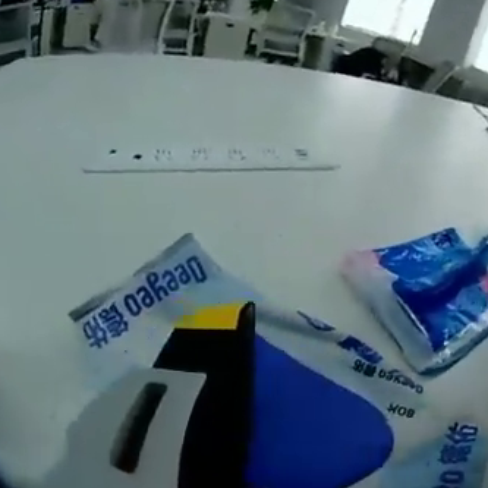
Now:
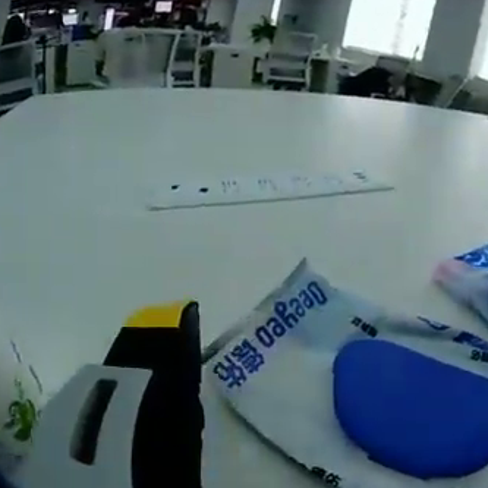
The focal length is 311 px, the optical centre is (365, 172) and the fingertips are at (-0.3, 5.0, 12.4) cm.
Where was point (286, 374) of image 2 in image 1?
[143, 345]
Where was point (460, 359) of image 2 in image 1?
[337, 368]
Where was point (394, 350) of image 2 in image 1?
[258, 344]
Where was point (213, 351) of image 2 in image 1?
[85, 310]
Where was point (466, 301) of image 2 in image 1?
[368, 302]
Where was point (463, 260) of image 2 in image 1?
[379, 254]
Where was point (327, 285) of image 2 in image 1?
[210, 262]
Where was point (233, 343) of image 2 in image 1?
[103, 306]
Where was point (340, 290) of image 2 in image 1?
[224, 271]
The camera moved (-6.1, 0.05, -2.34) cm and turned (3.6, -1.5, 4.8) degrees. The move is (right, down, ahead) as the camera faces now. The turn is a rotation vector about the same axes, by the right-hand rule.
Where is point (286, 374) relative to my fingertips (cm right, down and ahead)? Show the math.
In image 1: (143, 345)
Lens distortion: too large to triangulate
Depth: about 13.0 cm
Right of the camera: about -4.0 cm
Down from the camera: about 10.2 cm
Offset = (right, down, depth) - fingertips = (-4.0, 10.2, 13.0) - (-0.3, 5.0, 12.4) = (-3.7, 5.2, 0.6) cm
If I closed now, would that point be between the fingertips? no
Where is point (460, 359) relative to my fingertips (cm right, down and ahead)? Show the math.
In image 1: (337, 368)
Lens distortion: too large to triangulate
Depth: about 16.0 cm
Right of the camera: about 5.8 cm
Down from the camera: about 11.5 cm
Offset = (right, down, depth) - fingertips = (5.8, 11.5, 16.0) - (-0.3, 5.0, 12.4) = (6.1, 6.5, 3.6) cm
If I closed now, would that point be between the fingertips? no
